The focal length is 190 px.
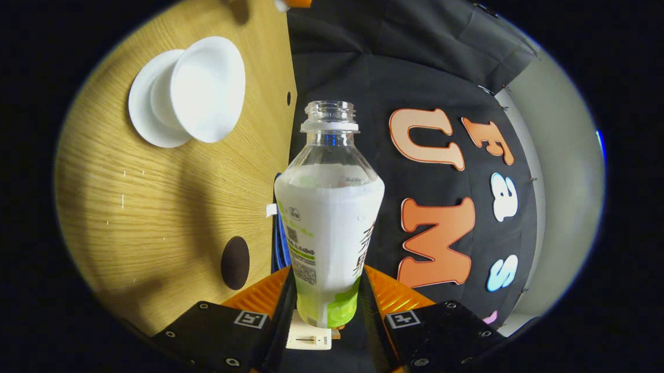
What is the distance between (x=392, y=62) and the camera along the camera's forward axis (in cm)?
67.9

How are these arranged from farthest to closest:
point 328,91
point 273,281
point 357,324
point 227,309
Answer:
point 328,91 > point 357,324 > point 273,281 > point 227,309

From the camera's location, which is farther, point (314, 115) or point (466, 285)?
point (466, 285)

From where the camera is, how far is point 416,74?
677 mm

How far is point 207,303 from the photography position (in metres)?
0.064

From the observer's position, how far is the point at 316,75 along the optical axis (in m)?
0.601

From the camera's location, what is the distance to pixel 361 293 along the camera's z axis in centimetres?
11.3

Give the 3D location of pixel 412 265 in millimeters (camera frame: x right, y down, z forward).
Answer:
(258, 284, 505)

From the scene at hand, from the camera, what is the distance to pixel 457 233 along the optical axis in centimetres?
52.5

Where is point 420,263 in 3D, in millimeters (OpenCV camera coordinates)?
(285, 279, 506)

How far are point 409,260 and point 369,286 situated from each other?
0.491 m

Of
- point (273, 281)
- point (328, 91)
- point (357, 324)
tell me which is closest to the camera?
point (273, 281)

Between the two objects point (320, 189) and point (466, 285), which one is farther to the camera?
point (466, 285)

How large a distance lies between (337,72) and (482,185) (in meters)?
0.778

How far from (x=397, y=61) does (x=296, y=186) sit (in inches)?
38.80

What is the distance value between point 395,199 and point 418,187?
9.3 centimetres

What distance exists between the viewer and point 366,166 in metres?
0.096

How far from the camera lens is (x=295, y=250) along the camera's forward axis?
10.1 centimetres

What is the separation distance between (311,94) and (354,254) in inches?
26.70

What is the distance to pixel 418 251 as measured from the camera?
51.6cm

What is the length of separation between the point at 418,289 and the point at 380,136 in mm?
602

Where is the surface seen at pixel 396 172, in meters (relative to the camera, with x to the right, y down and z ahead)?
(0.209, -0.050, 0.573)

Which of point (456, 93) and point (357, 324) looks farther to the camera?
point (456, 93)
